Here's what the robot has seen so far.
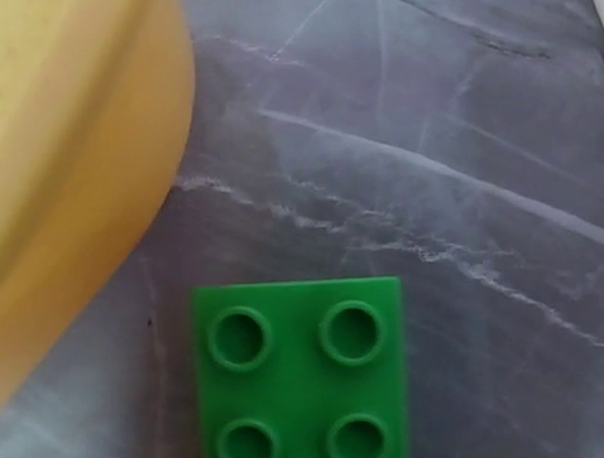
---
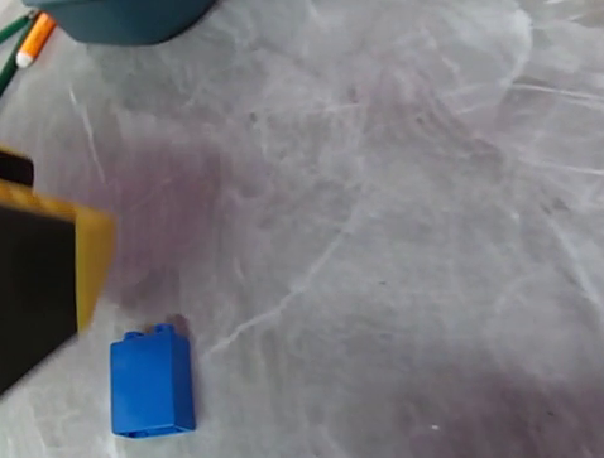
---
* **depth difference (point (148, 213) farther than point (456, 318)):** 0.075 m
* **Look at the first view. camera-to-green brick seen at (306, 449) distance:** 0.072 m
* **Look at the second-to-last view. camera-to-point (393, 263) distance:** 0.096 m
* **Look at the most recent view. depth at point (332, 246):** 0.209 m
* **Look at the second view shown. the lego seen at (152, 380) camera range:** 0.192 m
